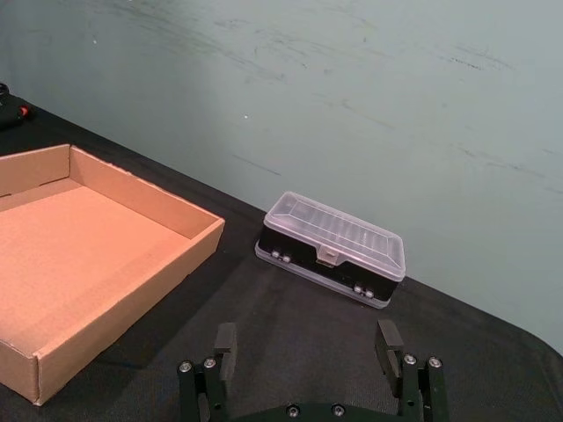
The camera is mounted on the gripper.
pixel 269,339 camera depth (centimetres) = 28.5
pixel 40,56 camera range (centimetres) = 84.9
pixel 265,242 / pixel 269,339 distance (centimetres) = 11.3
pixel 265,242 camera distance (centimetres) = 37.0
